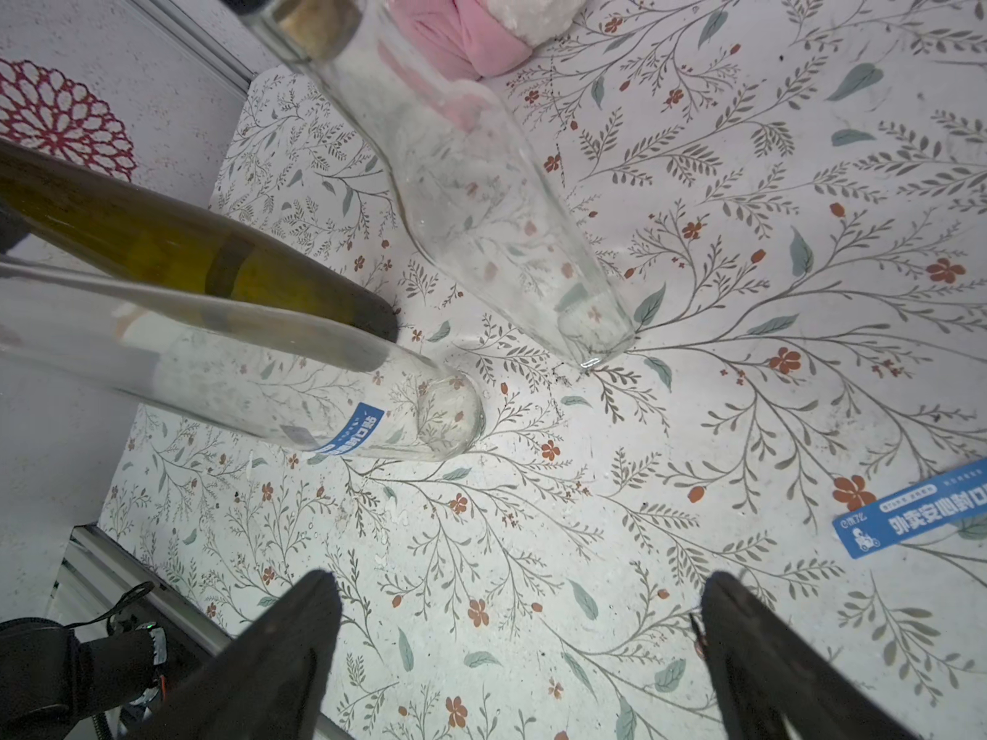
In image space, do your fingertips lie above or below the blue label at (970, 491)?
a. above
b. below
b.
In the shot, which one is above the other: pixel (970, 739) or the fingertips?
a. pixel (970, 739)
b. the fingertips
b.
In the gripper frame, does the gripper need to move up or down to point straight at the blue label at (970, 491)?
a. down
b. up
a.
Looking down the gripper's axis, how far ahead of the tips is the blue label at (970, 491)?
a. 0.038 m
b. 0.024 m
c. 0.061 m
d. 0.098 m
d.
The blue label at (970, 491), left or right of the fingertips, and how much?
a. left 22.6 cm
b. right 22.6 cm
b.
